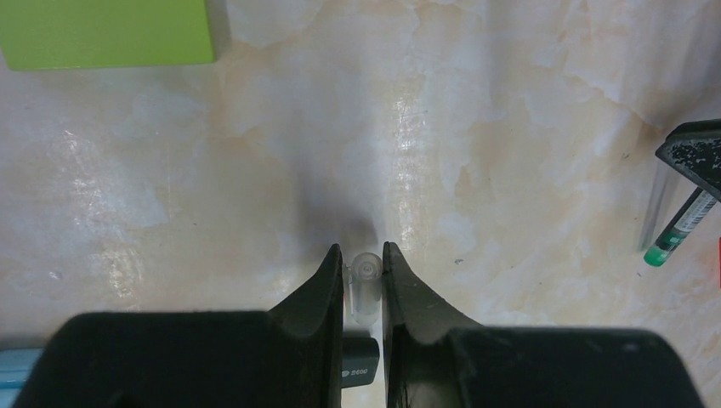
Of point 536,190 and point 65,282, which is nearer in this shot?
point 65,282

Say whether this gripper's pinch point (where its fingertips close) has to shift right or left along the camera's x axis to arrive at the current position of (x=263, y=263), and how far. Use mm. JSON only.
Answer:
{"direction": "left", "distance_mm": 41}

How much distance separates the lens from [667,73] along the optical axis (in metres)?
0.172

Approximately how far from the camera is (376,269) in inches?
5.28

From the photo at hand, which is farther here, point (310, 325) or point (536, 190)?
point (536, 190)

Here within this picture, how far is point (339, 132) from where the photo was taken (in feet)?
0.448

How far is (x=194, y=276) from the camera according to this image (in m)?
0.139

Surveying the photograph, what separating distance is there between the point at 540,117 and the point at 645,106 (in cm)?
6.1

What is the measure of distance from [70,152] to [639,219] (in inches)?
10.31

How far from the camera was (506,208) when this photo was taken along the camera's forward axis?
172mm

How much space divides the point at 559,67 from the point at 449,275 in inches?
4.07

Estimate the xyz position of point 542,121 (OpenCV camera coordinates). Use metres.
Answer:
(0.077, -0.036, 0.161)

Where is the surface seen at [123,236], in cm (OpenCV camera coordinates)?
(-8.5, 1.1, 12.7)

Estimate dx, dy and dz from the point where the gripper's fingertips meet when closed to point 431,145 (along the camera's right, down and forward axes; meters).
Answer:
(0.026, -0.043, 0.000)

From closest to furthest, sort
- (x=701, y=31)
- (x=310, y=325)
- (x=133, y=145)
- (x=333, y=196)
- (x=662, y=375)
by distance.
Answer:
(x=662, y=375) < (x=310, y=325) < (x=133, y=145) < (x=333, y=196) < (x=701, y=31)

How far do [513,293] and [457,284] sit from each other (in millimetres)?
36

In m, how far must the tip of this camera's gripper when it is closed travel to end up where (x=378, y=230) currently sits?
0.012

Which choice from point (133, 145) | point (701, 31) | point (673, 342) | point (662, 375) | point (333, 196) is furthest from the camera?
point (673, 342)

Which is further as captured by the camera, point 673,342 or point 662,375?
point 673,342

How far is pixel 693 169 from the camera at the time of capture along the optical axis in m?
0.165

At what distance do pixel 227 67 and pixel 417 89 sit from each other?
68 mm

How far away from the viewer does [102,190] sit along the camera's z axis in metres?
0.120

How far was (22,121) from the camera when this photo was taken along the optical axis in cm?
10.8

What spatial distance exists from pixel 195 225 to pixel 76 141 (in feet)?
0.144

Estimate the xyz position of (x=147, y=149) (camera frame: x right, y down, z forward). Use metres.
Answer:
(-0.072, -0.018, 0.120)

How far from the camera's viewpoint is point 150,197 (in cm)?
12.5

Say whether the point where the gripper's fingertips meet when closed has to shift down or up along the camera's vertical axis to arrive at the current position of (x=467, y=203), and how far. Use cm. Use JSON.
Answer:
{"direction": "up", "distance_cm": 1.9}
